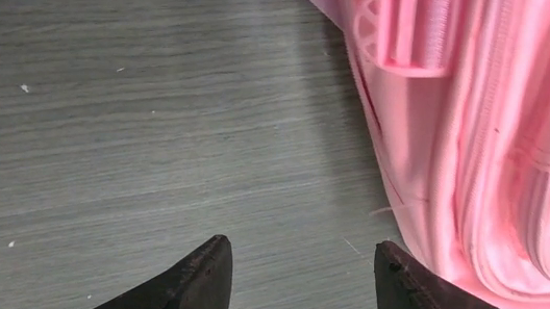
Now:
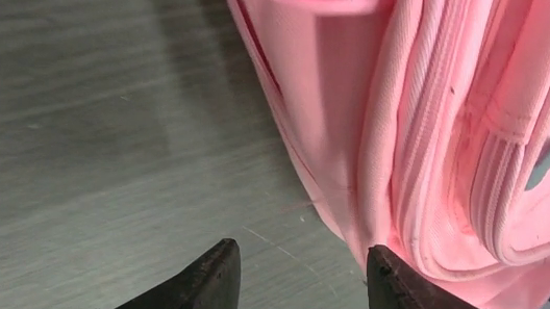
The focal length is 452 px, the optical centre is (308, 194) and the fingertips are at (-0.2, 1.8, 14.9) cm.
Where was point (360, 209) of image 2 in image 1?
[431, 217]
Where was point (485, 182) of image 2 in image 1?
[526, 204]
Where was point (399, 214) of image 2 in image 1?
[460, 226]
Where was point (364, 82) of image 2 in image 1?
[437, 123]
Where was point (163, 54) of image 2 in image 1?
[304, 101]
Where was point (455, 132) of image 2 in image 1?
[507, 166]
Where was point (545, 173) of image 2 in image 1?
out of view
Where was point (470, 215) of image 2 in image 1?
[520, 235]
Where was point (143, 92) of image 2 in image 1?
[287, 125]
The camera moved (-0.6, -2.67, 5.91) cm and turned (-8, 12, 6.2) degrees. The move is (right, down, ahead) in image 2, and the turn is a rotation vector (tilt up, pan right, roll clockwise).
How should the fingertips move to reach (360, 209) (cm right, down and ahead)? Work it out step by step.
Match in image 1: (431, 217)
Lens distortion: small
Corrected for the turn = (431, 217) rotated by (8, -12, -6.2) degrees = (332, 146)
Parallax in y = 146 − 209 = -63 px
Pixels from centre = 146 − 194 = -48 px
Depth = (focal length × move down − pixels from centre × move ahead) ÷ parallax = (452 × (-2.67) − (-48) × 5.91) ÷ (-63) = (-1206.84 − (-283.68)) ÷ (-63) = -923.16 ÷ (-63) = 14.7 cm
Right of the camera = (x − centre x) × depth ÷ focal length = (360 − 308) × 14.7 ÷ 452 = 1.7 cm
Down from the camera = (y − centre y) × depth ÷ focal length = (209 − 194) × 14.7 ÷ 452 = 0.5 cm
Offset = (right, down, depth) − fingertips = (1.7, 0.5, 14.7) − (-0.2, 1.8, 14.9) = (1.9, -1.3, -0.2) cm
Between the fingers? maybe
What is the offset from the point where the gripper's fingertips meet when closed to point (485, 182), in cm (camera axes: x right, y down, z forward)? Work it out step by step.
Match in image 1: (526, 204)
Lens distortion: small
Corrected for the turn = (526, 204) rotated by (8, -12, -6.2) degrees = (417, 125)
Parallax in x = 417 − 485 = -68 px
Pixels from centre = 417 − 308 = 109 px
Depth = (focal length × move right − pixels from centre × move ahead) ÷ parallax = (452 × (-0.6) − 109 × 5.91) ÷ (-68) = (-271.2 − 644.19) ÷ (-68) = -915.39 ÷ (-68) = 13.5 cm
Right of the camera = (x − centre x) × depth ÷ focal length = (485 − 308) × 13.5 ÷ 452 = 5.3 cm
Down from the camera = (y − centre y) × depth ÷ focal length = (182 − 194) × 13.5 ÷ 452 = -0.4 cm
Offset = (right, down, depth) − fingertips = (5.3, -0.4, 13.5) − (-0.2, 1.8, 14.9) = (5.5, -2.2, -1.4) cm
Between the fingers? no
